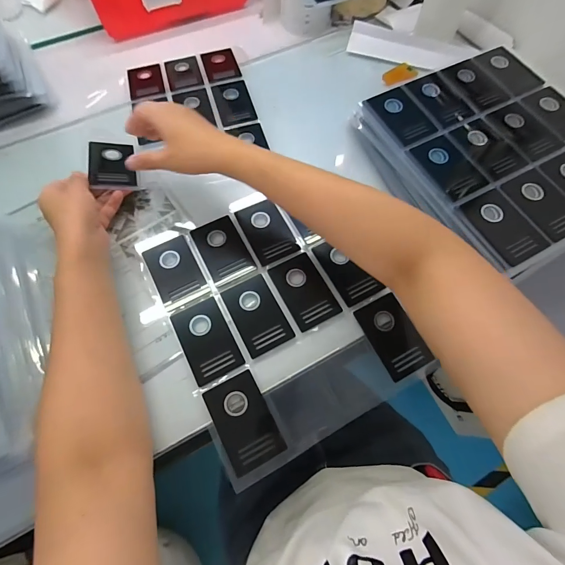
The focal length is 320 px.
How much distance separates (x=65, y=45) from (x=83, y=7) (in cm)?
16.2

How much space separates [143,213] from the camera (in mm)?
451

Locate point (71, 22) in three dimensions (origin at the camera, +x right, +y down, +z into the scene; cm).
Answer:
(-41.5, -51.1, 63.4)

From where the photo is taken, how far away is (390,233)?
28.8 cm

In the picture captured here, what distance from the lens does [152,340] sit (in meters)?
0.377

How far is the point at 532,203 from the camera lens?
0.389 metres

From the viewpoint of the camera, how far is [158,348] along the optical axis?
373 millimetres

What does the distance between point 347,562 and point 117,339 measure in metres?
0.283

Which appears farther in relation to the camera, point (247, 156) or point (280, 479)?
point (280, 479)

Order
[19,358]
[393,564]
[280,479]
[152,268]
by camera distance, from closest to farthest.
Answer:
1. [393,564]
2. [19,358]
3. [152,268]
4. [280,479]

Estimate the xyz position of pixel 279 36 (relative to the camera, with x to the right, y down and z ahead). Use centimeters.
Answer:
(-0.5, -46.8, 61.5)

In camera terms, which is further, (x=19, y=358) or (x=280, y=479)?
(x=280, y=479)

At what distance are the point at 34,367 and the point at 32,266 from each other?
0.527 feet

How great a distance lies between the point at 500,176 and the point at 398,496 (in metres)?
0.381

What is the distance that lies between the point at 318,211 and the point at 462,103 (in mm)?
311

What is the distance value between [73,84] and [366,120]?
1.584 feet

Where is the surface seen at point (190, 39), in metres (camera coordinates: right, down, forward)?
(-0.169, -0.444, 0.591)

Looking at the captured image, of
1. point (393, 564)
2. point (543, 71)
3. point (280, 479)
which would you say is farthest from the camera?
point (543, 71)

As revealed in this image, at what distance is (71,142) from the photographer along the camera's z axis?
19.58 inches

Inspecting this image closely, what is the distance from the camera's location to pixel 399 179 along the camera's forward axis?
0.430m

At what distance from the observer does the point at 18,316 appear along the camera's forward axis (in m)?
0.340

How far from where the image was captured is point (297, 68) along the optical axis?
567mm

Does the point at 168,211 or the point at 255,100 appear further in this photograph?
the point at 255,100
